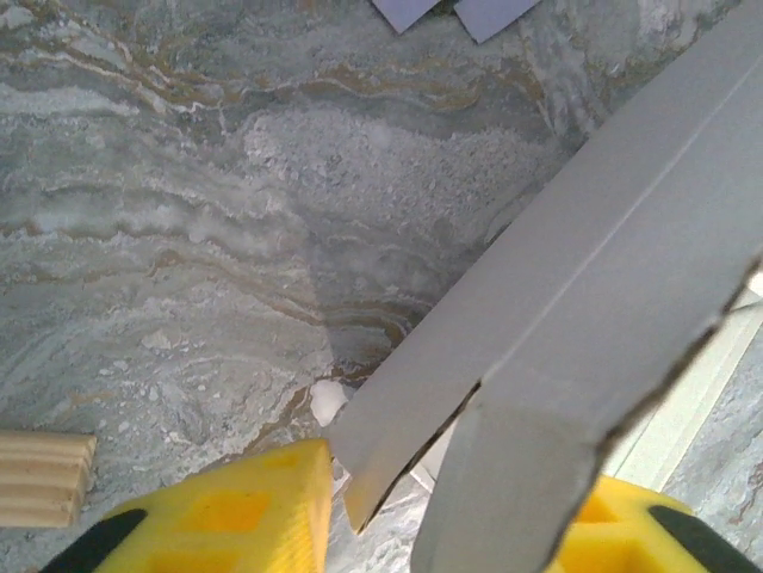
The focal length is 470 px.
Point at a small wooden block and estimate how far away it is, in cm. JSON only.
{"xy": [43, 466], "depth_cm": 16.1}
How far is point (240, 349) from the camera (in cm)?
19.9
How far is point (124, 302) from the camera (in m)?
0.188
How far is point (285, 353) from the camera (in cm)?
20.4
